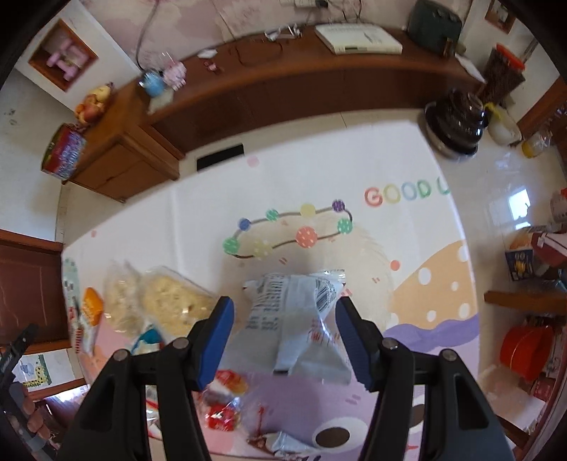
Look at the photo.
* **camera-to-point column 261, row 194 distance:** 21.7 cm
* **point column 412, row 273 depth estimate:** 18.5 cm
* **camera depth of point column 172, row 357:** 6.4 cm
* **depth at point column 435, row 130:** 75.9 cm
